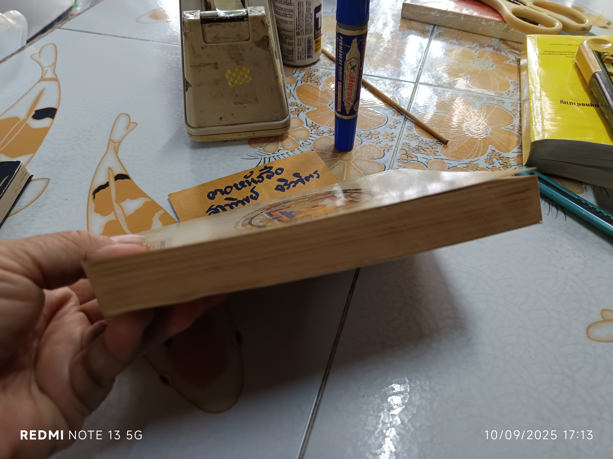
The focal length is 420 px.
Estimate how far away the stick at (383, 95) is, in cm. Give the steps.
Edges: (321, 50), (447, 143)
Real size ≈ 14.5 cm
Size in the image = √((447 - 321)² + (143 - 50)²) = 157 px
Distance from the camera = focal length · real size / size in the image = 420 · 14.5 / 157 = 38.8 cm
